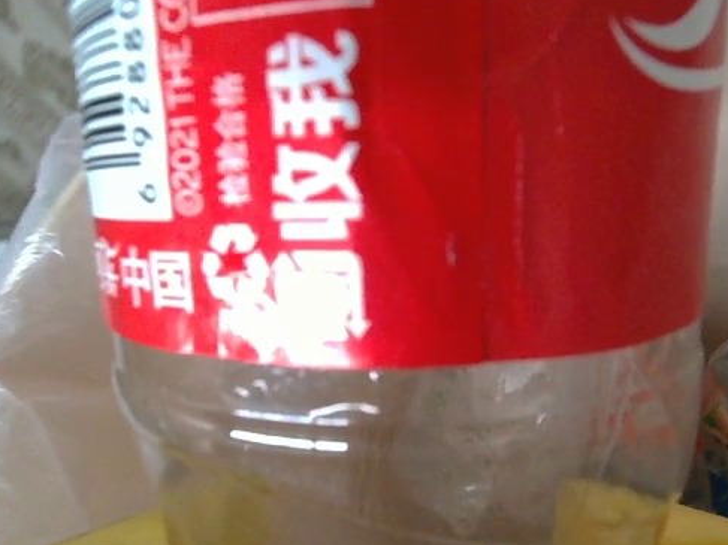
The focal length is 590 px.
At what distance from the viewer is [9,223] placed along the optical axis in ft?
2.26

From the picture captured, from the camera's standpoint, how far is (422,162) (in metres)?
0.05

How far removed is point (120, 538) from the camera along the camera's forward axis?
0.242ft

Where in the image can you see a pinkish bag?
(39, 381)

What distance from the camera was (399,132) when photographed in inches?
2.03

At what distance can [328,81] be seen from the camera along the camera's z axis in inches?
2.03

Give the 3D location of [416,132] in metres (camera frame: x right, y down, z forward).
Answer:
(0.005, -0.012, 0.052)

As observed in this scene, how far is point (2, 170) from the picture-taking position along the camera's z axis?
61.1cm

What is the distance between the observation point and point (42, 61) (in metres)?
0.46

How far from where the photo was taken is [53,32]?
0.43 m

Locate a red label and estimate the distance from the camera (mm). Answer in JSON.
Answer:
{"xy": [413, 156], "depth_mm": 52}
